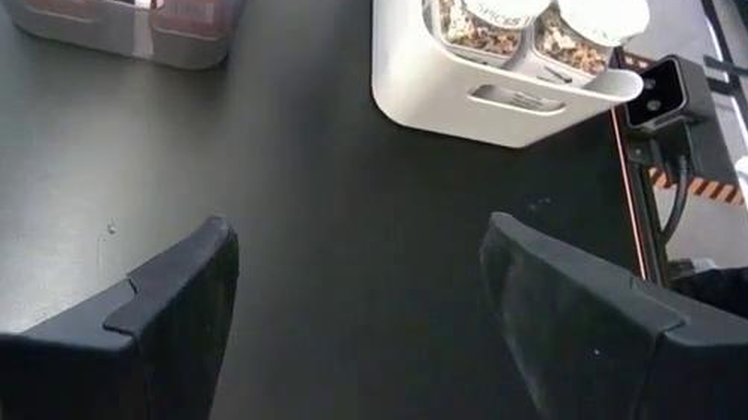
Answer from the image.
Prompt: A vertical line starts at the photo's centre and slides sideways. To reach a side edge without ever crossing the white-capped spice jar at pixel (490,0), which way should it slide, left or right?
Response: left

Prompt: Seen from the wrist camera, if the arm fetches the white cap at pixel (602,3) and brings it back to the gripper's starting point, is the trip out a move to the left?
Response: no

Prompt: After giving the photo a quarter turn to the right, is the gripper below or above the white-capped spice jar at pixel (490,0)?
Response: above

